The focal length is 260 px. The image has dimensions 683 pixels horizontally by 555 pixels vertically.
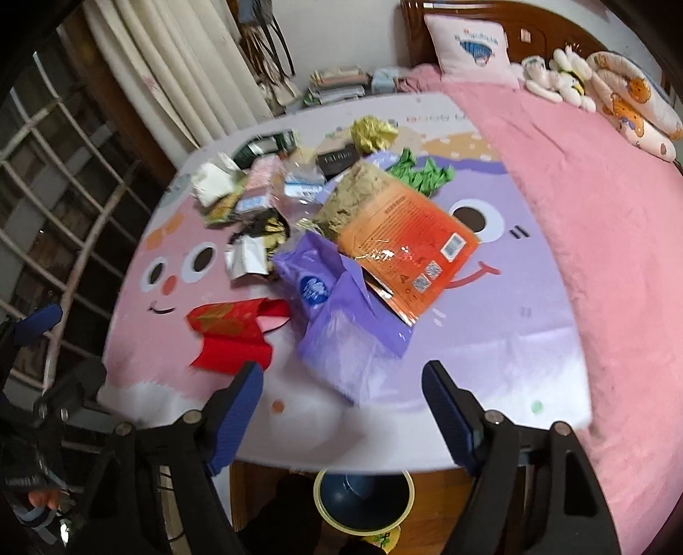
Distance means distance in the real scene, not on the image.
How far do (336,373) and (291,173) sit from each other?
0.237 m

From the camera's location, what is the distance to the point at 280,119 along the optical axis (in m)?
0.503

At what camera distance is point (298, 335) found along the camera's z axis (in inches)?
9.62

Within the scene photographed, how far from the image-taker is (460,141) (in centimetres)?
33.0

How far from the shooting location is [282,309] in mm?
249

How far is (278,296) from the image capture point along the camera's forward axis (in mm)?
269

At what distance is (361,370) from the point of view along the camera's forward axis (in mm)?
164

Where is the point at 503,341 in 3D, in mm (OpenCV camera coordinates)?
(141, 42, 196)

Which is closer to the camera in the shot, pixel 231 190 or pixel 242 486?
pixel 231 190

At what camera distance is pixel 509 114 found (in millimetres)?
560

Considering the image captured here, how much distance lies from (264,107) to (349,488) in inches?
52.48

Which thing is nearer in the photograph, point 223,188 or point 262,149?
point 262,149

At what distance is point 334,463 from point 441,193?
12.22 inches

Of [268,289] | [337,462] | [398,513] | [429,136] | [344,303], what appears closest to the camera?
[344,303]

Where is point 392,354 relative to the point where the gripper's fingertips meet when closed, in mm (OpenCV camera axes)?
(37, 10, 67)

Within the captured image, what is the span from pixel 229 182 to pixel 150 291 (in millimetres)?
216

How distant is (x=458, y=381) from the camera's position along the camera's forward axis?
192mm

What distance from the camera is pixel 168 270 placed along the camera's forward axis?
0.342m

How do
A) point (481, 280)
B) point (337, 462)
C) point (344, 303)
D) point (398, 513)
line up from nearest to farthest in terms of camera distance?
point (344, 303), point (337, 462), point (481, 280), point (398, 513)

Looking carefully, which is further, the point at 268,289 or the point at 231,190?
the point at 231,190

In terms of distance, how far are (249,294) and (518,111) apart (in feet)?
3.209

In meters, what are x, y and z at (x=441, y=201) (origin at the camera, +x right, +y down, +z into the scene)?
(0.117, -0.110, 0.280)

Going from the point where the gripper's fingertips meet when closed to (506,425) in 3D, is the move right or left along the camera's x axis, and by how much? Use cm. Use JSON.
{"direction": "right", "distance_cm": 5.1}

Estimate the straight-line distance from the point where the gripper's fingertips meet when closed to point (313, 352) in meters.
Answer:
0.026

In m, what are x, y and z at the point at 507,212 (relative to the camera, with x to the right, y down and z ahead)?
(0.194, -0.095, 0.253)

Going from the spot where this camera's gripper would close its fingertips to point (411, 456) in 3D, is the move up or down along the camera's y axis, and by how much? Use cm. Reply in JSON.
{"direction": "down", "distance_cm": 9.3}

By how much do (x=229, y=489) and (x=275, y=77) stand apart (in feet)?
5.086
